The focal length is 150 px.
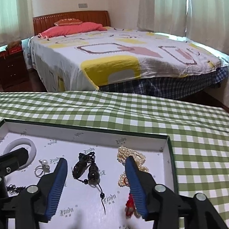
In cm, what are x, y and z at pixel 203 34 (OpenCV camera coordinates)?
(94.1, -82.4, 110.6)

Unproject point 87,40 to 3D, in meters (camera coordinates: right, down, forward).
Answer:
(-0.162, -0.481, 0.841)

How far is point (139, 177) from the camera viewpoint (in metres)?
0.086

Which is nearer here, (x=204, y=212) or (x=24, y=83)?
(x=204, y=212)

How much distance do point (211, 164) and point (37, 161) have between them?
12.32 inches

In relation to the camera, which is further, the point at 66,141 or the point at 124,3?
the point at 124,3

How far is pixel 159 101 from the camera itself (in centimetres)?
41.8

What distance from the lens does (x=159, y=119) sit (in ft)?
0.996

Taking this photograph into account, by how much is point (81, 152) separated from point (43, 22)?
2404 mm

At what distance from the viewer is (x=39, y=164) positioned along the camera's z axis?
8.07 inches

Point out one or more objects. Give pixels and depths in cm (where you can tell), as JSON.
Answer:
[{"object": "pearls", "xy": [132, 153]}, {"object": "black pendant", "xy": [88, 171], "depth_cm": 20.3}, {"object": "ring", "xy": [41, 168]}]

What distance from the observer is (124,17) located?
2053 mm

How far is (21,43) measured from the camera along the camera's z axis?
1.601 metres

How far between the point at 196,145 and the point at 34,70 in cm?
243.7

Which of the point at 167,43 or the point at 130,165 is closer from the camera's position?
the point at 130,165

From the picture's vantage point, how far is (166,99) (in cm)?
42.8

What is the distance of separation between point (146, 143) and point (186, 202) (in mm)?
168

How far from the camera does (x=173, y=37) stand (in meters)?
1.478
